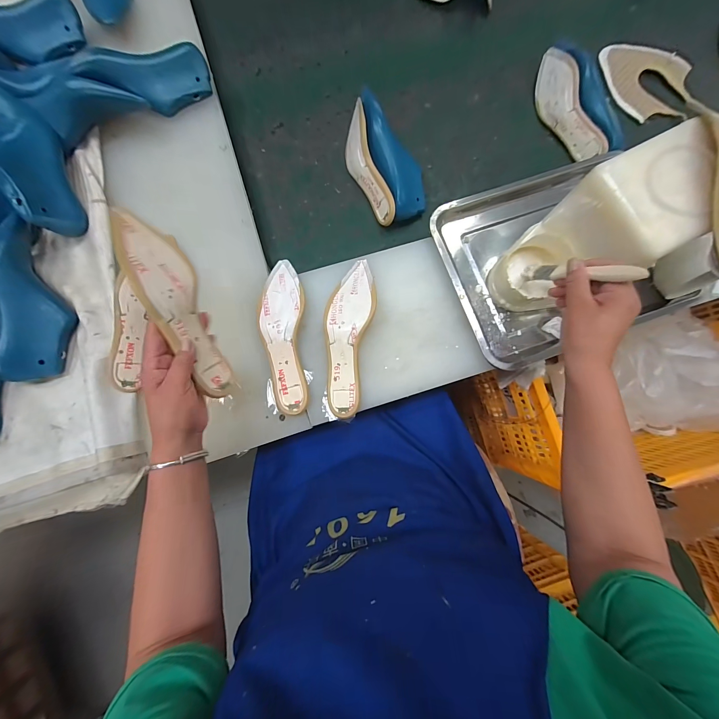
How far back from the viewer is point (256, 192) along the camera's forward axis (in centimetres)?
56.8

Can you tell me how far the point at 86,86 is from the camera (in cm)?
49.1

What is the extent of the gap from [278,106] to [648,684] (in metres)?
0.89

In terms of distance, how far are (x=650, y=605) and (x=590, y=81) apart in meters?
0.81

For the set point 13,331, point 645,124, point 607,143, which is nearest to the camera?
point 13,331

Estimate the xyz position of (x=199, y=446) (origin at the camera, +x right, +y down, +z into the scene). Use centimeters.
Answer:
(-19.7, 10.8, 37.5)

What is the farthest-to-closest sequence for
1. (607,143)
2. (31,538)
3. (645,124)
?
1. (31,538)
2. (645,124)
3. (607,143)

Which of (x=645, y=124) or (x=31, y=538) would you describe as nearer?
(x=645, y=124)

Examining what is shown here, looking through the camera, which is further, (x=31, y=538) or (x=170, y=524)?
(x=31, y=538)

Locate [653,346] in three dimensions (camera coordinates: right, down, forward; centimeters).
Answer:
(67.0, -2.9, 69.4)

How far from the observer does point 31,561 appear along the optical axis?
40.88 inches

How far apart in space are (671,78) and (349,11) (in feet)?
2.29

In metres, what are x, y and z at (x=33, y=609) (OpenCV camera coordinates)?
(-1.087, 0.833, 1.015)

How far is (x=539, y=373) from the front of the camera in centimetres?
58.8

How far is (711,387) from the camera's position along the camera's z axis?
749 mm

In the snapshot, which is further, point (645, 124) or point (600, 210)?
point (645, 124)

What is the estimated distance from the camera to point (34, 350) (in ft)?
1.47

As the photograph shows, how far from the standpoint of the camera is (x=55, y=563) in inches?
42.80

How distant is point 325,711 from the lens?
0.563 ft

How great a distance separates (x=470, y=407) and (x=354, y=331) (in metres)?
0.67

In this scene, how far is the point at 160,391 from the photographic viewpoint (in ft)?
1.09

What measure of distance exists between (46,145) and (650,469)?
1.24 meters

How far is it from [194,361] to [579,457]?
0.47 metres
